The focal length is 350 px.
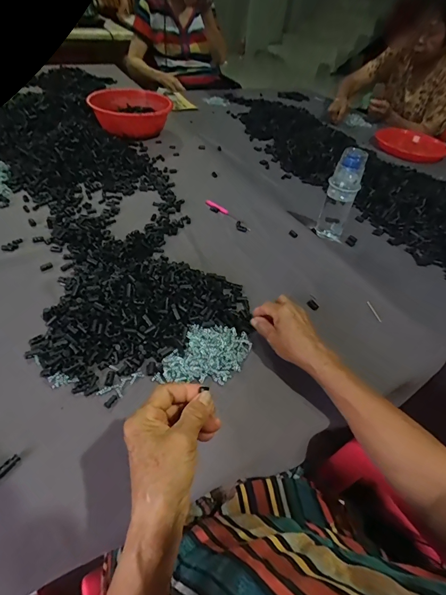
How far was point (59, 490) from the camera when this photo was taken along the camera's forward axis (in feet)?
1.151

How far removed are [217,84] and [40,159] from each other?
1234mm

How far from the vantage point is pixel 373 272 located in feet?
2.231

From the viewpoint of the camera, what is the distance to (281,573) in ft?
0.935

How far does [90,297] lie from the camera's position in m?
0.484

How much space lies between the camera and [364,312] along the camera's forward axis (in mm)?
597

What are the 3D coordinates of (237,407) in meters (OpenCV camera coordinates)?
(0.018, 0.142, 0.445)

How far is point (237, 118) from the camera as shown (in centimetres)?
128.7

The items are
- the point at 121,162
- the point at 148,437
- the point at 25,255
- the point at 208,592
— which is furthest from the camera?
the point at 121,162

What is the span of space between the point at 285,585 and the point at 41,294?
18.78 inches

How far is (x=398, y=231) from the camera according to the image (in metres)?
0.800

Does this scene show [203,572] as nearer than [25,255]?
Yes

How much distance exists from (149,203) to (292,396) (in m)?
0.520

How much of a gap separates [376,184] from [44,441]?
3.046 feet

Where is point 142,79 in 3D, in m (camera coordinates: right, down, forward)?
(-0.391, -1.057, 1.679)

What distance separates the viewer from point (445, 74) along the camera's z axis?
3.904 ft

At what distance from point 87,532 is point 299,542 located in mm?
199

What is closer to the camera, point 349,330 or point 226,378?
point 226,378

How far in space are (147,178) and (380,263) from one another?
0.570 metres

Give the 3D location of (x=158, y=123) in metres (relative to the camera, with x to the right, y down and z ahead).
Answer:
(-0.181, -0.491, 0.975)

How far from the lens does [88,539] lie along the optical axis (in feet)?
1.059

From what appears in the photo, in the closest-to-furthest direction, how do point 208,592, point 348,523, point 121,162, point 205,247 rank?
point 208,592 → point 348,523 → point 205,247 → point 121,162

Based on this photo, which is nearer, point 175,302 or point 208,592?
point 208,592
